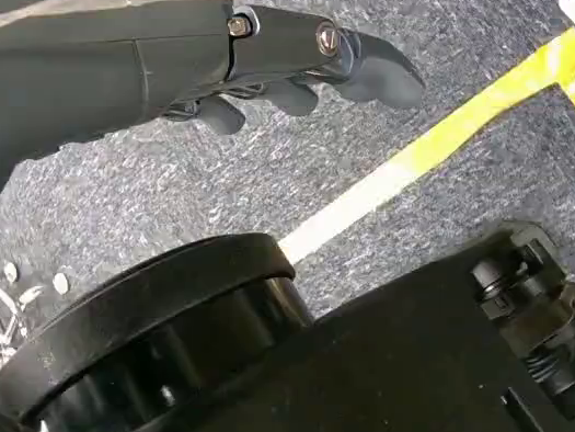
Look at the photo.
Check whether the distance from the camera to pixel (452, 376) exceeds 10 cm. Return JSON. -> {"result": true}
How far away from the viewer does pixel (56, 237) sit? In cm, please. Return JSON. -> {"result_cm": 103.4}
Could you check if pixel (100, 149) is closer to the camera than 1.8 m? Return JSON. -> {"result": true}
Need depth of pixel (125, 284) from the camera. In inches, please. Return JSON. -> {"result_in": 5.3}
